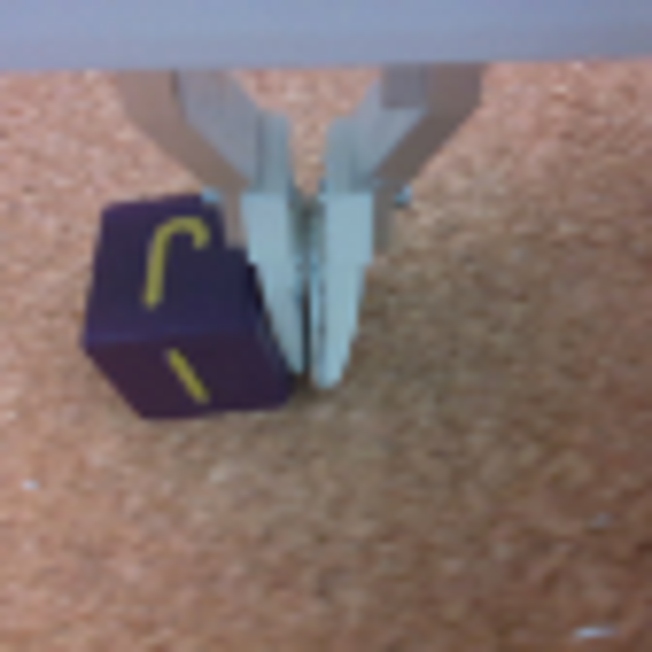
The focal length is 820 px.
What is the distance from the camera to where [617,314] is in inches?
7.13

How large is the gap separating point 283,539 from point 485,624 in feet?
0.136

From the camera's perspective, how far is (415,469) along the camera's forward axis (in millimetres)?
169

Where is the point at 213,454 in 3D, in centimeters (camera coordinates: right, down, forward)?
(-2.6, 2.7, 17.4)

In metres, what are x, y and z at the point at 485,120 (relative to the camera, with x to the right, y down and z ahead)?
(0.040, -0.055, 0.219)

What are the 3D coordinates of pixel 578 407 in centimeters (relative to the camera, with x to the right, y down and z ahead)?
(5.1, 1.7, 17.1)

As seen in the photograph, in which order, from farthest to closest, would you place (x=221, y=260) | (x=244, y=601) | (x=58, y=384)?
(x=221, y=260) > (x=58, y=384) > (x=244, y=601)

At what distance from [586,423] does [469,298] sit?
0.039 metres

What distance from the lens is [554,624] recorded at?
0.149 m

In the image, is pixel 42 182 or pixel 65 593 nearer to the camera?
pixel 65 593

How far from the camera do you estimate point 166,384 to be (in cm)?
23.5

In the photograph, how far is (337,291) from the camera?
21.5 centimetres

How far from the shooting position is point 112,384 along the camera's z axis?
233mm

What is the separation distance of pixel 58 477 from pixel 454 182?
11.8 centimetres

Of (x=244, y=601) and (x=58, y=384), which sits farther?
(x=58, y=384)

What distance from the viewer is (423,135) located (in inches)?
7.18

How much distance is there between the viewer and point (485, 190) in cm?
20.6

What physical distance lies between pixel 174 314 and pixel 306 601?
88 mm

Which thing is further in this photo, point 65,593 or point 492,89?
point 492,89

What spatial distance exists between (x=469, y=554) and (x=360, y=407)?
3.9 centimetres

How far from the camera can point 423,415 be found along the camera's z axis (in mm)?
175

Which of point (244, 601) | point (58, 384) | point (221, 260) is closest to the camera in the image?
point (244, 601)

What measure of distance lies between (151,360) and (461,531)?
0.101 metres
